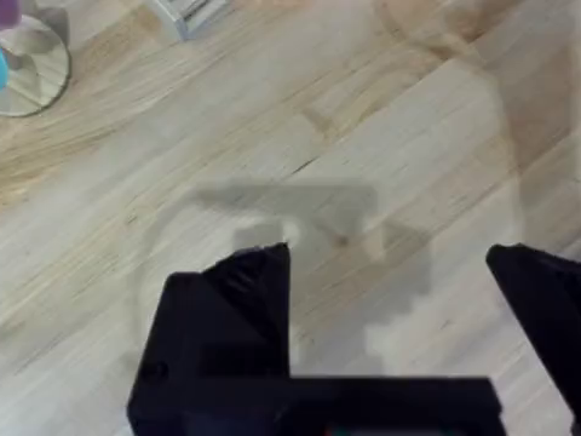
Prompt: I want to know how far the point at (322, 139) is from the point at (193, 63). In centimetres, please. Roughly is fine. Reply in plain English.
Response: distance from the point at (322, 139) to the point at (193, 63) is roughly 15 centimetres

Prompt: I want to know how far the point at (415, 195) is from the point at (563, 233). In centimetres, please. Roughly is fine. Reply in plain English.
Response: distance from the point at (415, 195) to the point at (563, 233) is roughly 16 centimetres

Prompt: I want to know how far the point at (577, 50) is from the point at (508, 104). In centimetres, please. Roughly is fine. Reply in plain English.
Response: distance from the point at (577, 50) to the point at (508, 104) is roughly 10 centimetres

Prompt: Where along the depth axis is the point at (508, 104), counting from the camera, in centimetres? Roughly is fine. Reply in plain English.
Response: From the lens, the point at (508, 104) is about 46 centimetres away.

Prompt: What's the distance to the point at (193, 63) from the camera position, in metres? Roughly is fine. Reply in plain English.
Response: Looking through the camera, the point at (193, 63) is about 0.44 metres away.

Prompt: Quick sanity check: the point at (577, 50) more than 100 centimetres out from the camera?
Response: no

